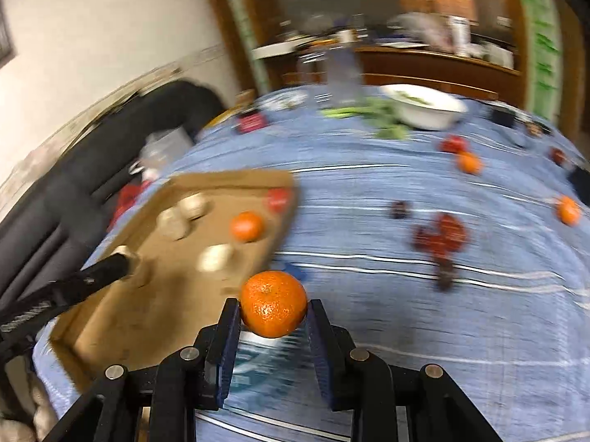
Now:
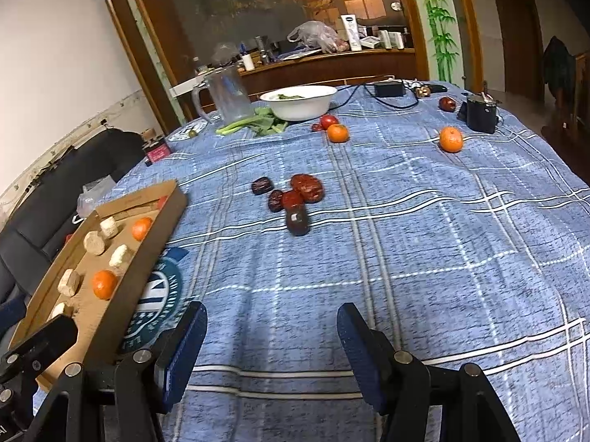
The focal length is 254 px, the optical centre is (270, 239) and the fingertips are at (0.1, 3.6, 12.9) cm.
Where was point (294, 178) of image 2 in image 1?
[441, 216]
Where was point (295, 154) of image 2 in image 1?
[427, 176]
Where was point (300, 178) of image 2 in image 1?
[445, 216]
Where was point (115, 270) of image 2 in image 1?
[218, 278]
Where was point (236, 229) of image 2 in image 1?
[372, 261]
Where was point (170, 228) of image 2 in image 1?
[281, 233]
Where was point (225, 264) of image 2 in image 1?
[364, 309]
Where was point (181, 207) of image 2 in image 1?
[293, 205]
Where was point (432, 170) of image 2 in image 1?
[554, 246]
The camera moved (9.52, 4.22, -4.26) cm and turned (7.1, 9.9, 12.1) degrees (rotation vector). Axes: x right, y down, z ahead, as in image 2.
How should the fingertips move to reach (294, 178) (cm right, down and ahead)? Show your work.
Match in image 1: (441, 216)
Lens distortion: too large to triangulate
Estimated depth: about 27.1 cm
Right of the camera: about 2.6 cm
Down from the camera: about -6.8 cm
Offset = (right, down, depth) - fingertips = (2.6, -6.8, 27.1) - (0.1, 3.6, 12.9) = (2.5, -10.4, 14.2) cm
Between the fingers? no
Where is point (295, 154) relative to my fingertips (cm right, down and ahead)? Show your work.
Match in image 1: (427, 176)
Lens distortion: too large to triangulate
Estimated depth: about 33.9 cm
Right of the camera: about 3.5 cm
Down from the camera: about -11.9 cm
Offset = (right, down, depth) - fingertips = (3.5, -11.9, 33.9) - (0.1, 3.6, 12.9) = (3.4, -15.5, 21.0) cm
Between the fingers? no
